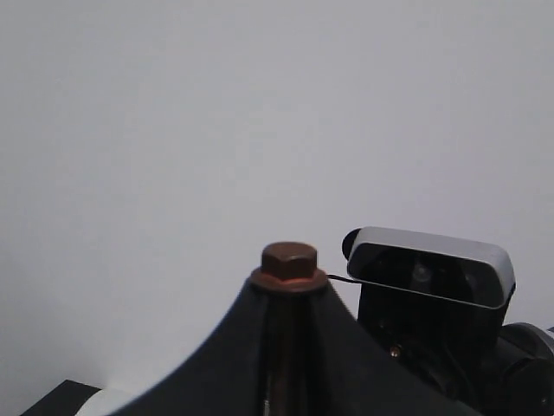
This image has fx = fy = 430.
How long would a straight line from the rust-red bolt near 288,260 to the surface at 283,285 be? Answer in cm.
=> 0.6 cm.
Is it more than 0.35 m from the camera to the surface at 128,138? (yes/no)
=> Yes.
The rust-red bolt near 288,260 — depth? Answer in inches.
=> 4.1 in.
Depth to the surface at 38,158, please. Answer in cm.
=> 65.7 cm.
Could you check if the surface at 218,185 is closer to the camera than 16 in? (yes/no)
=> No.
